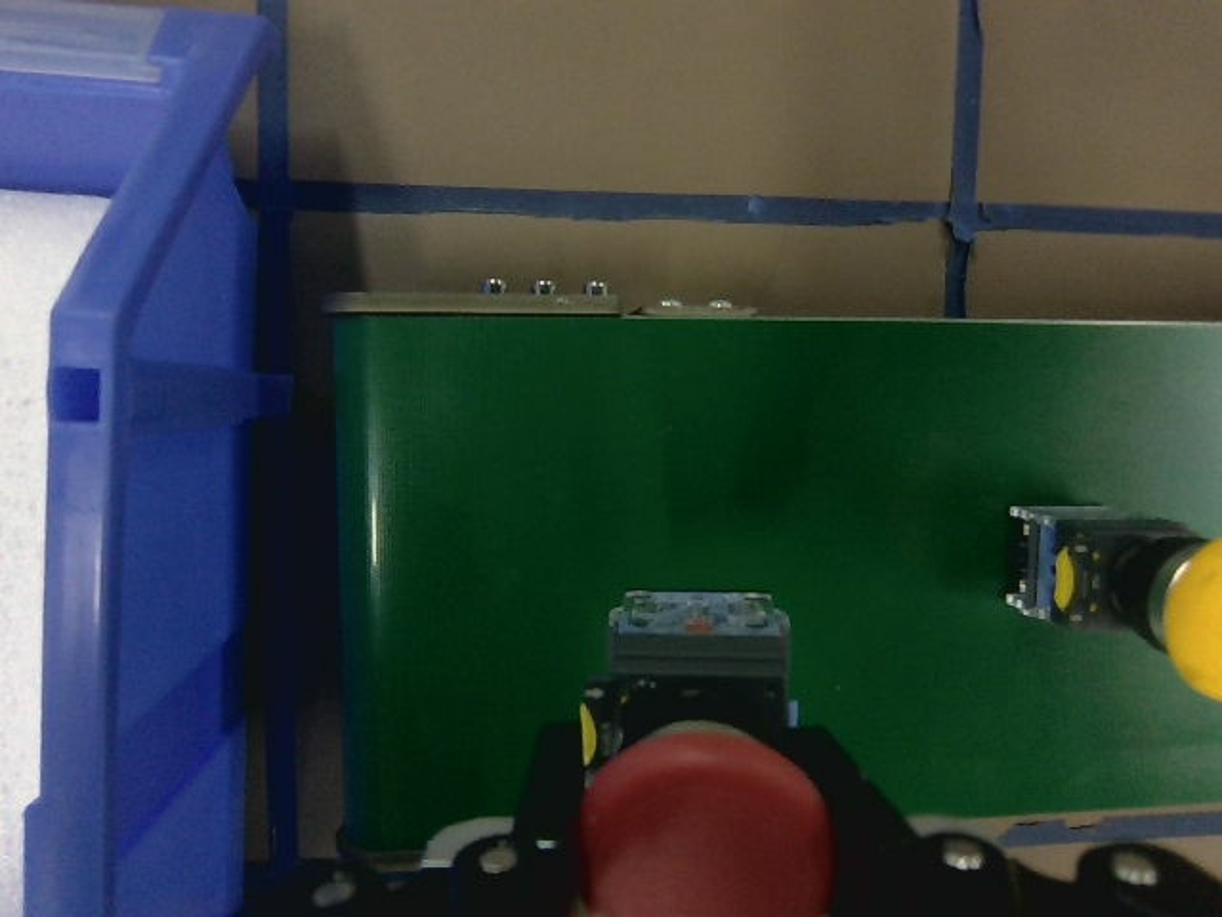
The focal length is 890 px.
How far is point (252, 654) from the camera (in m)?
0.305
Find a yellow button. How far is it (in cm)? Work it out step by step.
Pixel: (1186, 593)
Edges: (1193, 558), (1193, 686)
Size in the image = 686 - 558 = 128 px
Actual size ≈ 3.1 cm
Distance = focal length × actual size / size in the image = 890 × 3.1 / 128 = 21.6 cm
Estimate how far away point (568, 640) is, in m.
0.247
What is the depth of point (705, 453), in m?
0.248
